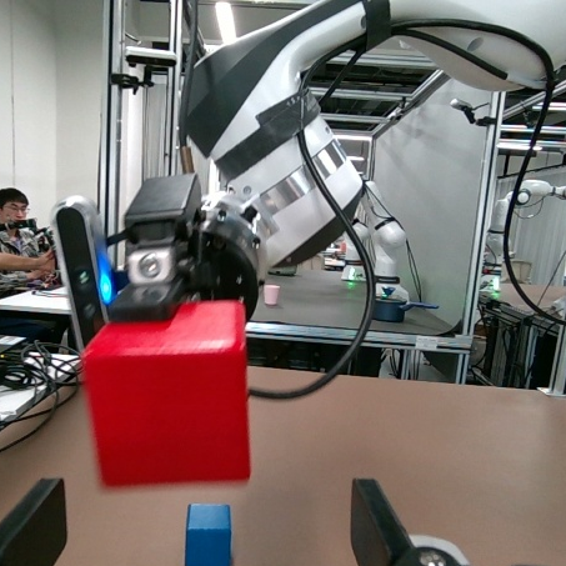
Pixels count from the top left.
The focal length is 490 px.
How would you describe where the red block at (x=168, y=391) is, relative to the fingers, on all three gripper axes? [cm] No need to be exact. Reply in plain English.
Looks like 2 centimetres to the left, 2 centimetres up and 6 centimetres forward.
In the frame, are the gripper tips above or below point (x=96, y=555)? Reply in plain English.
In the frame, the gripper tips are above point (x=96, y=555).
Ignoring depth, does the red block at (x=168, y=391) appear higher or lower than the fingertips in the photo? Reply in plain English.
The red block at (x=168, y=391) is higher in the photo.
